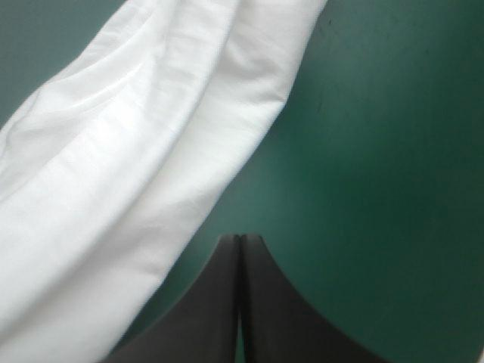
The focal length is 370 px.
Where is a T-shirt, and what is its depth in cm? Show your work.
Pixel: (114, 167)
Edge pixels: (34, 91), (208, 212)
Size in pixels = √((208 - 34)² + (212 - 91)²) = 212 px
Physical size ≈ 14.2 cm
Distance = focal length × physical size / size in pixels = 370 × 14.2 / 212 = 24.8 cm
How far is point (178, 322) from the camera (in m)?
0.071
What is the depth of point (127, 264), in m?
0.245
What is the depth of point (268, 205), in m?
0.279
